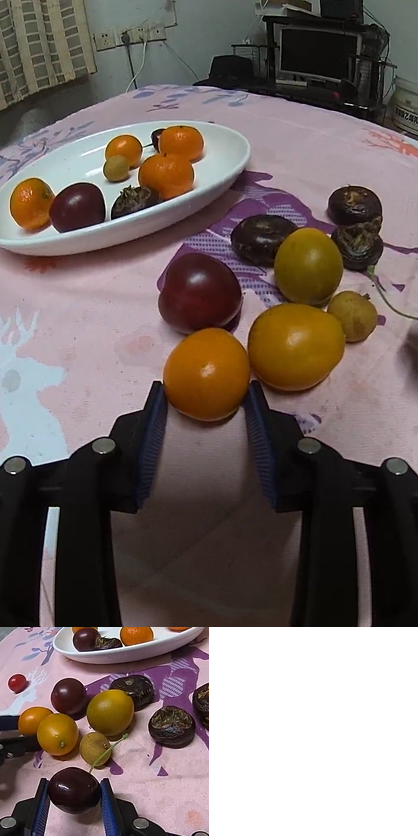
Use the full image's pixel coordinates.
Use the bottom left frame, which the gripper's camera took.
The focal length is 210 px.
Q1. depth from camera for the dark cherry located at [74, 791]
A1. around 10.8 centimeters

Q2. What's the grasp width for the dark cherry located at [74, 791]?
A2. around 3.0 centimeters

